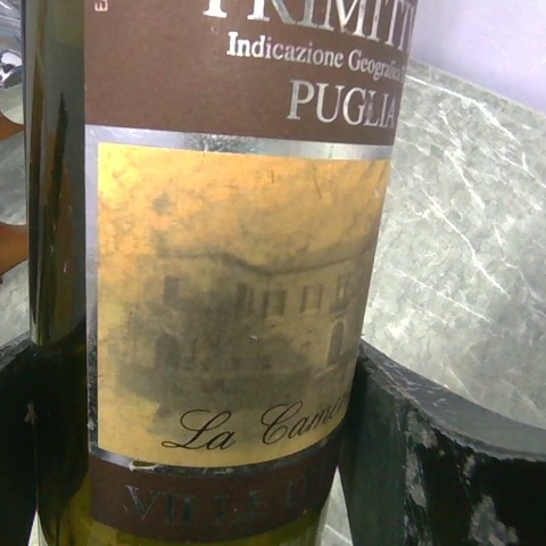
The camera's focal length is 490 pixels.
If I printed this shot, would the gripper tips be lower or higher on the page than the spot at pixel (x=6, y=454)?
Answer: higher
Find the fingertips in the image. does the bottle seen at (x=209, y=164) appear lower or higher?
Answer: higher
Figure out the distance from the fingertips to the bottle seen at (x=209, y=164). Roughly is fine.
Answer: 3 inches
